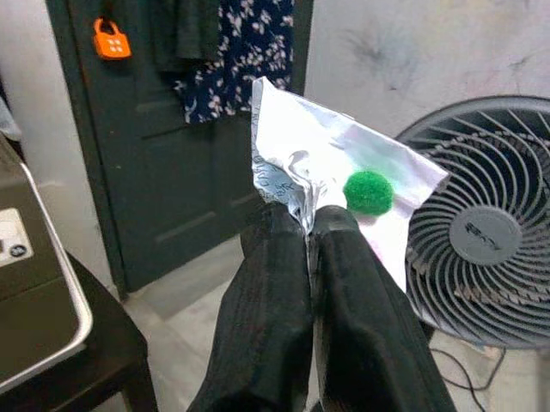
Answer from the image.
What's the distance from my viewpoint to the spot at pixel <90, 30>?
74.7 cm
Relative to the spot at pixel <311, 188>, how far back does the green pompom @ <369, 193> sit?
3.1 cm
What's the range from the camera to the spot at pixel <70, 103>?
77.4 cm
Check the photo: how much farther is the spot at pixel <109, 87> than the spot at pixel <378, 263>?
74.6 cm
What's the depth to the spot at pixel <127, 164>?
91.4 cm
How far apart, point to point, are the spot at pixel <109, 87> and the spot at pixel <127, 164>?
19.5 cm
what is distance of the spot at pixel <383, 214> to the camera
13.7 cm
